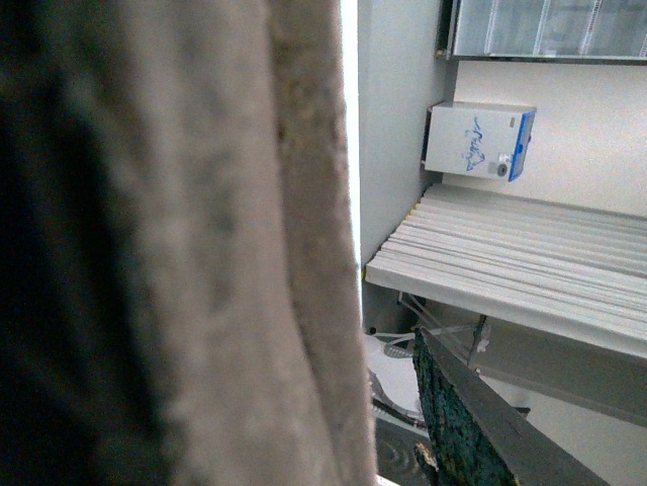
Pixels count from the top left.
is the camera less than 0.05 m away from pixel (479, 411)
no
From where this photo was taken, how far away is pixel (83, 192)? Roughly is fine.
The depth is 0.06 m.
